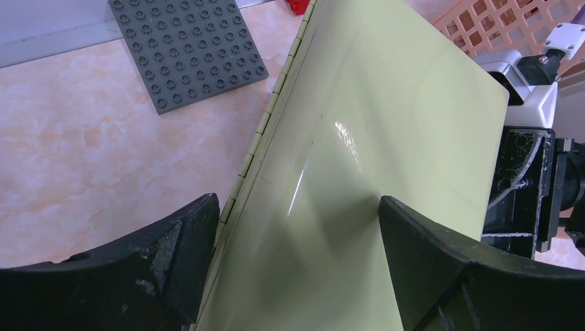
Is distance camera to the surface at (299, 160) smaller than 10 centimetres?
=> No
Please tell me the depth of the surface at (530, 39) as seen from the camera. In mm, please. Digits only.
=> 309
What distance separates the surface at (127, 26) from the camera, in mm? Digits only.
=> 307
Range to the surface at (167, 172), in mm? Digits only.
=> 306
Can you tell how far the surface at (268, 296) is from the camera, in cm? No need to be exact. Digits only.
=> 13
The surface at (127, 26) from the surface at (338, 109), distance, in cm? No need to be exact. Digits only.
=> 28
